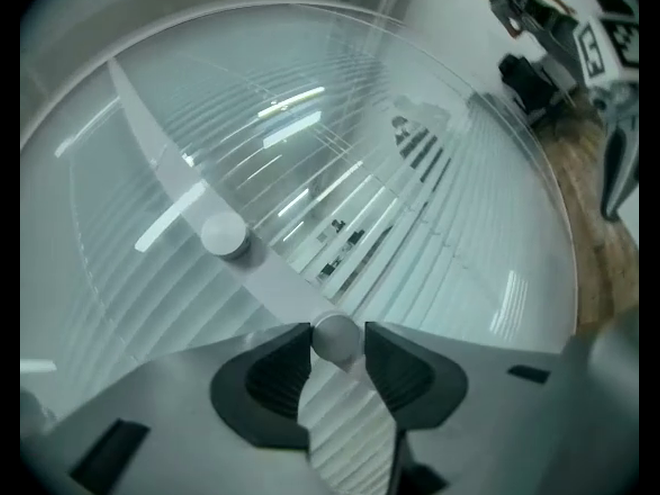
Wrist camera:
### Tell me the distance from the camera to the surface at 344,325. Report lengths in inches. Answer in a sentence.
The distance between the lens and the surface at 344,325 is 4.4in.

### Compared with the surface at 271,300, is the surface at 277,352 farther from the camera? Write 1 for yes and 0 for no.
0

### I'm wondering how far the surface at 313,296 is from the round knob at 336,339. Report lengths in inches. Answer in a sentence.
Taking depth into account, the round knob at 336,339 and the surface at 313,296 are 1.3in apart.

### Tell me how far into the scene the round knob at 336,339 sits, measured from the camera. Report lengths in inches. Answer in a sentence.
The round knob at 336,339 is at a depth of 4.3in.

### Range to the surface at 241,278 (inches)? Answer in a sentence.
The surface at 241,278 lies at roughly 4.6in from the camera.

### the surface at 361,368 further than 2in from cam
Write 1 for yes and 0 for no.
1

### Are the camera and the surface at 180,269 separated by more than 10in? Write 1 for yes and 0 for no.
0

